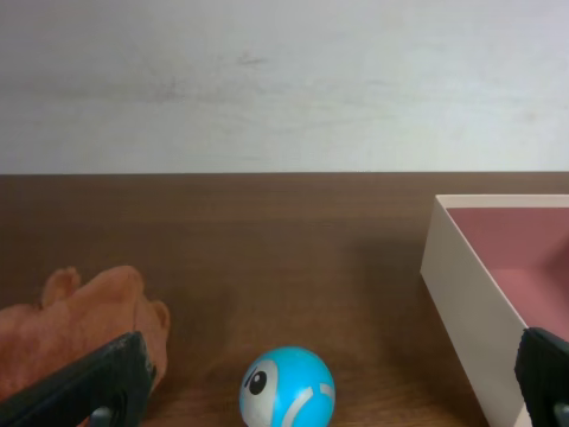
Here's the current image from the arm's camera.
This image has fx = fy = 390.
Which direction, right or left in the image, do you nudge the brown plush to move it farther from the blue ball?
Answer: left
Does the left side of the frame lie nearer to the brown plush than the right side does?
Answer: yes
